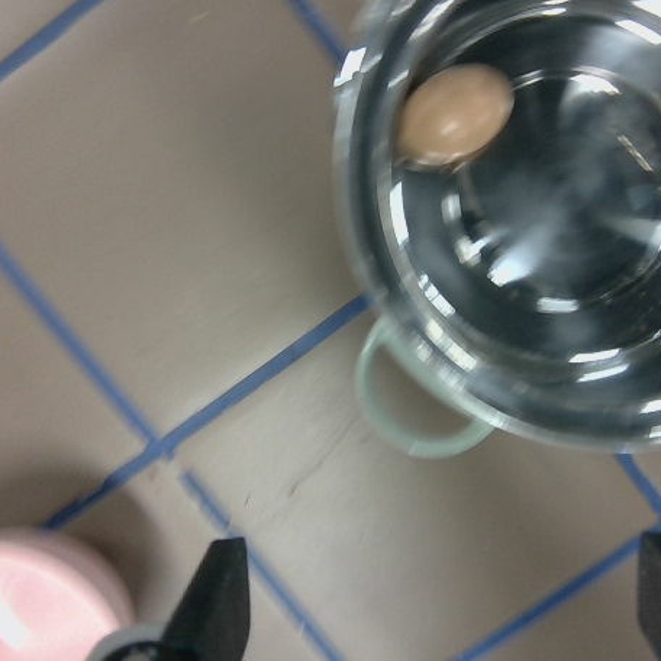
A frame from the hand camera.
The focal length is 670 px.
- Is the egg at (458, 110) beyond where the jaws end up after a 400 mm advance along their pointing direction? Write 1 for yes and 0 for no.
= 0
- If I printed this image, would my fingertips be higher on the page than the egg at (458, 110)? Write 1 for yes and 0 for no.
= 0
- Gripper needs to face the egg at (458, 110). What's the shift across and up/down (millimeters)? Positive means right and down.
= +24, -141
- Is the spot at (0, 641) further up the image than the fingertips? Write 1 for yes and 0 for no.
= 0
